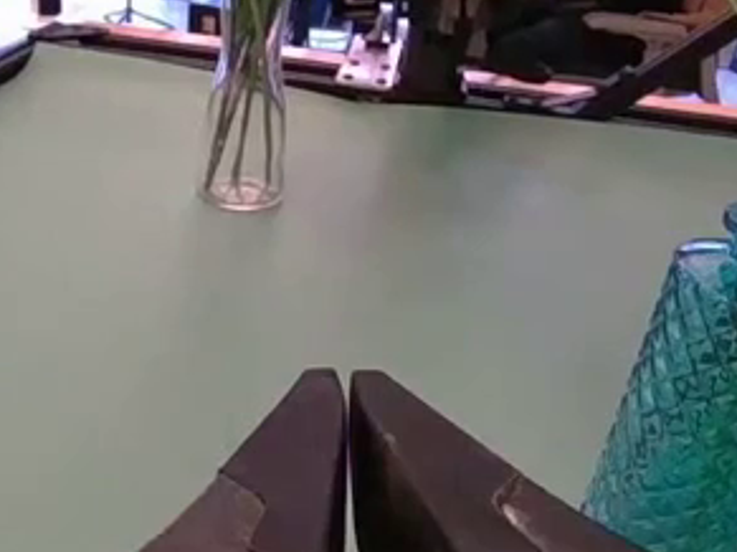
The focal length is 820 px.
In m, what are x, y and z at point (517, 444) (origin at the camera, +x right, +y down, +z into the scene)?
(0.063, 0.073, 0.364)

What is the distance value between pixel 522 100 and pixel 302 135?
0.22 metres

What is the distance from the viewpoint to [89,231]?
1.536 feet

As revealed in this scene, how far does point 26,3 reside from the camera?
383.8 cm

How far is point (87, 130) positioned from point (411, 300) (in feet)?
0.99

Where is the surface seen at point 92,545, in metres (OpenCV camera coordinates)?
(-0.096, 0.094, 0.276)

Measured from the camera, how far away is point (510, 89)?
75.6 cm

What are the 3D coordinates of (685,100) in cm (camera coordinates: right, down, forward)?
(28.1, -15.8, 77.3)

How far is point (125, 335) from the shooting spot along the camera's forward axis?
1.269 ft

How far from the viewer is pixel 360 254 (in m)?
0.49

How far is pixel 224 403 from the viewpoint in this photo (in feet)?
1.17

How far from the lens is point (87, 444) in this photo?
319 millimetres

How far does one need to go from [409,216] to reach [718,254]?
0.29 meters

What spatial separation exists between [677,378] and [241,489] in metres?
0.23

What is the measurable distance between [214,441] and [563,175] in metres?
0.40

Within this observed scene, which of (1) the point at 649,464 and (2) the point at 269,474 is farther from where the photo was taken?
(1) the point at 649,464

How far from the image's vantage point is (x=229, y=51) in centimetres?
48.6

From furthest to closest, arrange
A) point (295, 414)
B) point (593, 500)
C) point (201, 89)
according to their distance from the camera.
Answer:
point (201, 89) > point (593, 500) > point (295, 414)

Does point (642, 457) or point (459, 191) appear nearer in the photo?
point (642, 457)

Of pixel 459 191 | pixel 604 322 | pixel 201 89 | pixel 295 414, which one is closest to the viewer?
pixel 295 414

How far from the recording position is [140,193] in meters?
0.52

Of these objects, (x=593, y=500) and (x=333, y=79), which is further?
(x=333, y=79)

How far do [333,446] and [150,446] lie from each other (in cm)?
26.2
